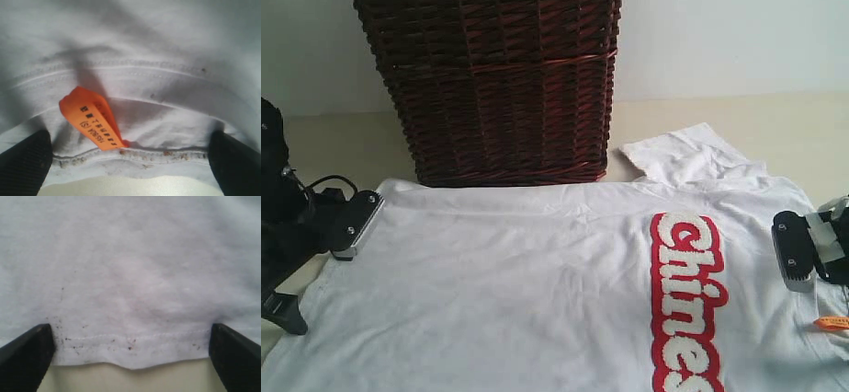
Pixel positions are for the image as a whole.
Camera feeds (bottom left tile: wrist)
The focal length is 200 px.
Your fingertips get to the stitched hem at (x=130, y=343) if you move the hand 0.1 cm to the left, 0.5 cm down and 0.2 cm forward.
